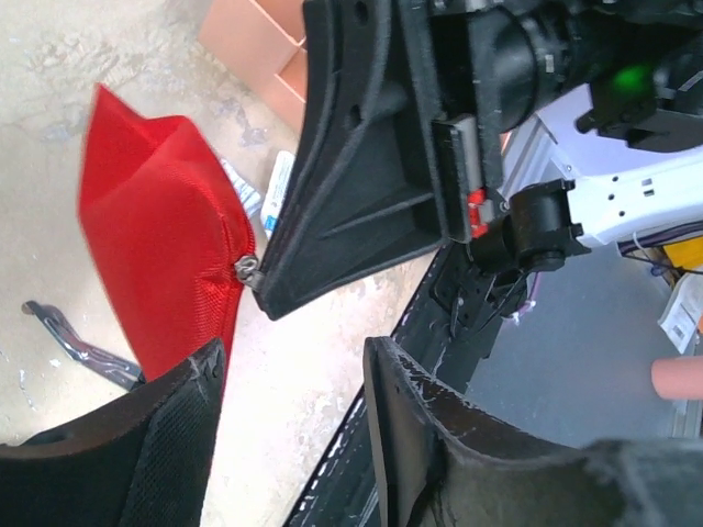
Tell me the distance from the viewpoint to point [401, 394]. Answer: 10.2 cm, roughly.
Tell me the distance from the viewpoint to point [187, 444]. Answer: 9.8 cm, roughly.
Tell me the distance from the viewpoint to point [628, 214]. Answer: 44.2 cm, roughly.
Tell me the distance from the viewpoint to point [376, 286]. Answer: 51.7 cm, roughly.
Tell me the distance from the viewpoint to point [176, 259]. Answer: 18.4 cm, roughly.
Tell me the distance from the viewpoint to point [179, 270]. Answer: 18.4 cm, roughly.
